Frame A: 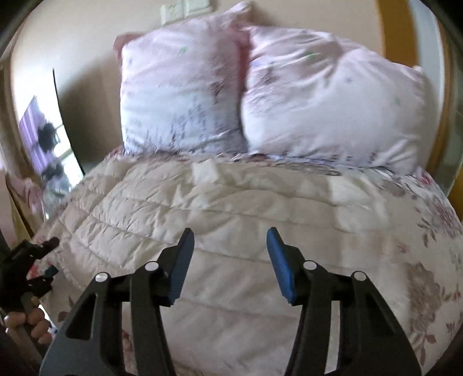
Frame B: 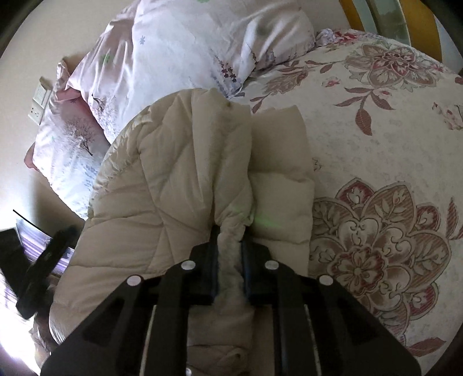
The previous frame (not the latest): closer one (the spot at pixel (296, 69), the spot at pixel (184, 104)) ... The spot at pixel (296, 69)
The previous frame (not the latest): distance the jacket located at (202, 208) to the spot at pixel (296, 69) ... 353 millimeters
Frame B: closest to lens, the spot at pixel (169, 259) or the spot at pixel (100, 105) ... The spot at pixel (169, 259)
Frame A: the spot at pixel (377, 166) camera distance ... 336 millimeters
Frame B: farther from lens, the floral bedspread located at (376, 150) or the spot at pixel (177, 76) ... The spot at pixel (177, 76)
